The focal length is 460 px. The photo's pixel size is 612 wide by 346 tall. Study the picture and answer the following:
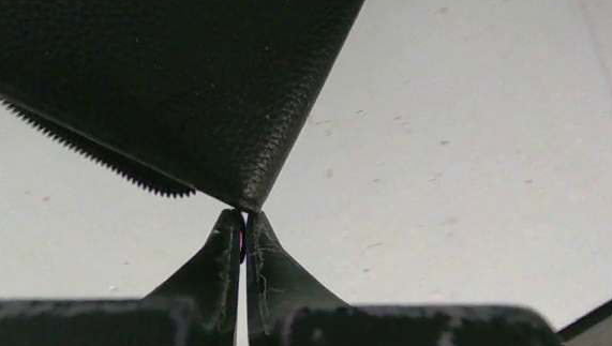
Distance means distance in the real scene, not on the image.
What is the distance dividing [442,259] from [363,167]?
0.068 metres

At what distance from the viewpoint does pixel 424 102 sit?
21.8 centimetres

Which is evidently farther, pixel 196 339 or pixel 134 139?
pixel 134 139

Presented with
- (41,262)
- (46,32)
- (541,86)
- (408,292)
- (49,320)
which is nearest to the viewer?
(49,320)

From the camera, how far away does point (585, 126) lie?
24.0 cm

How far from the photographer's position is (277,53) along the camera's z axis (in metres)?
0.115

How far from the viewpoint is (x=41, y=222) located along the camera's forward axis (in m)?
0.198

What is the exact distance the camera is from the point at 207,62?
0.356ft

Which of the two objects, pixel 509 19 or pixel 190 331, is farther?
pixel 509 19

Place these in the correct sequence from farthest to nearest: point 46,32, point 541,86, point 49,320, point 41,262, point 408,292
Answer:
point 408,292 > point 541,86 > point 41,262 > point 46,32 > point 49,320

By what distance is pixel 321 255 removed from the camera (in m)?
0.233

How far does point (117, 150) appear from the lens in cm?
11.0

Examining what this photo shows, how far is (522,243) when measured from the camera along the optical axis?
0.255 m

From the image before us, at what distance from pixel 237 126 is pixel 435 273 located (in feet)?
0.565

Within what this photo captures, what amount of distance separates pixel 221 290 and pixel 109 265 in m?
0.155

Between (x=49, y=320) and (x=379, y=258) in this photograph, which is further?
(x=379, y=258)

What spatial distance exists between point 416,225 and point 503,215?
4.6 cm

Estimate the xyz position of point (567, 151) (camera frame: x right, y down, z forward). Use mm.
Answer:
(127, -11, 242)

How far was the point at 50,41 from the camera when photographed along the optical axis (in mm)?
103

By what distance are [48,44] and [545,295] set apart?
27.1cm

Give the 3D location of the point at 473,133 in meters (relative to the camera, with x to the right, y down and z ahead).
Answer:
(0.078, -0.019, 0.229)

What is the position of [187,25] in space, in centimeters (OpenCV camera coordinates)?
(-2.8, -3.5, 10.6)

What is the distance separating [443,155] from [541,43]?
2.61 inches
